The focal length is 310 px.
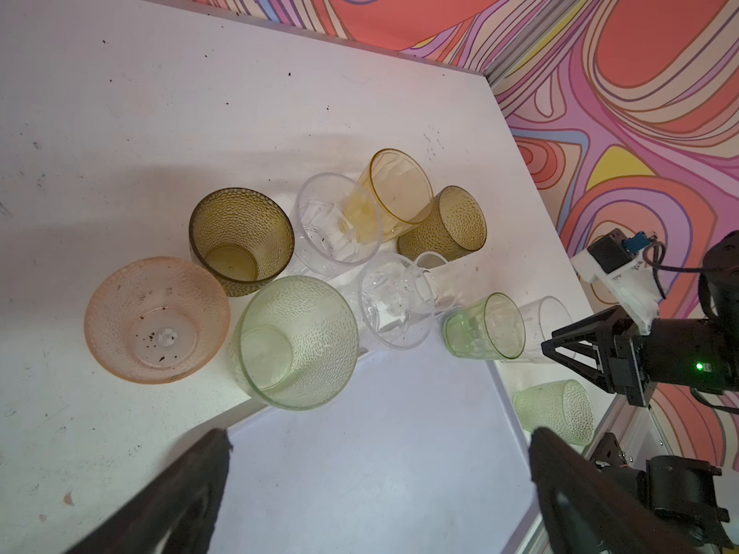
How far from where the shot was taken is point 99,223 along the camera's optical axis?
0.843 ft

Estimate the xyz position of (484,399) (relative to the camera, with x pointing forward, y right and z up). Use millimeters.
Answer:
(415, 156, -153)

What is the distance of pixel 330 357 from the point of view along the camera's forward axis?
0.807 ft

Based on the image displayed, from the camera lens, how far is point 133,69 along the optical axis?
0.30 meters

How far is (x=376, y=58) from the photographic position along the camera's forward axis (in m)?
0.51

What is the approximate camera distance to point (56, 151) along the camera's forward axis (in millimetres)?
256

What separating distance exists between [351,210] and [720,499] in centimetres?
52.1

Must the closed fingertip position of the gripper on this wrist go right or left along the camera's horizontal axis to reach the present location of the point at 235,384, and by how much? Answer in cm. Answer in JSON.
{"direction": "left", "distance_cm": 11.7}

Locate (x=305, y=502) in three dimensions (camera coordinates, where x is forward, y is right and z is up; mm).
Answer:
(273, -55, -182)

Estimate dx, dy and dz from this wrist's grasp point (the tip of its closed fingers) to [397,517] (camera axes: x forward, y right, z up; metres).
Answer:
(0.216, 0.027, -0.174)

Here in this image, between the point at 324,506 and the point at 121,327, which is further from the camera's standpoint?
the point at 324,506

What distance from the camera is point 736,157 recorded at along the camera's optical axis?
481 mm

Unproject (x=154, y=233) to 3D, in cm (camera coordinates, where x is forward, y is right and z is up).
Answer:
(27.5, -18.6, 3.5)

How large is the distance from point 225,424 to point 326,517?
0.389ft

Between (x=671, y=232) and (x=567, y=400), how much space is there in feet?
1.41

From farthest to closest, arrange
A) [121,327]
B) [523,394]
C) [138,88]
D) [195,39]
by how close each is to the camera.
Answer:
[523,394], [195,39], [138,88], [121,327]

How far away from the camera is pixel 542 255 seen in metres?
0.61

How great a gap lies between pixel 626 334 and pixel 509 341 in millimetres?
119

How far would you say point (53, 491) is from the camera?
0.21 meters

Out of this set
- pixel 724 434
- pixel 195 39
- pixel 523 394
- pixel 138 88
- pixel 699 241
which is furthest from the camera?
pixel 724 434

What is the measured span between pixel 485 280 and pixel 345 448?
32.2 centimetres

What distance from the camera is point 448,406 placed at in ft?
1.25

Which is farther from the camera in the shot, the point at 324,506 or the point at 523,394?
the point at 523,394

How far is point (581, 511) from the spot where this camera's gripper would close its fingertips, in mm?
53

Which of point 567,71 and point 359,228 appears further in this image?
point 567,71

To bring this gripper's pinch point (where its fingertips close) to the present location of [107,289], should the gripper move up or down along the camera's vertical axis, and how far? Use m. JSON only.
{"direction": "up", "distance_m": 0.043}

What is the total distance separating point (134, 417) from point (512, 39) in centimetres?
89.2
